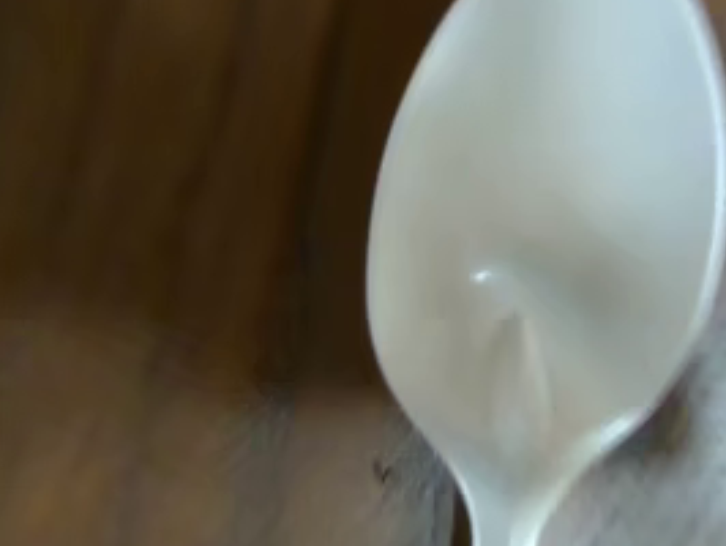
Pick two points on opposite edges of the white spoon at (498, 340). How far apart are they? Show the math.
Actual size: about 3.7 cm
Opposite edges: (370, 325), (684, 362)
Apparent size = sqrt((684 - 370)^2 + (362 - 325)^2) = 316 px
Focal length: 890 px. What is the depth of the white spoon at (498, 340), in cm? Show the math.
Distance = focal length * actual size / apparent size = 890 * 3.7 / 316 = 10.4 cm
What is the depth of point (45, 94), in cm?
10.2
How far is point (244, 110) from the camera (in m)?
0.102
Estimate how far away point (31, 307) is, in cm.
10.9
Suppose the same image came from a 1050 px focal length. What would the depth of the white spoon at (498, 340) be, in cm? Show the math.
Distance = focal length * actual size / apparent size = 1050 * 3.7 / 316 = 12.3 cm
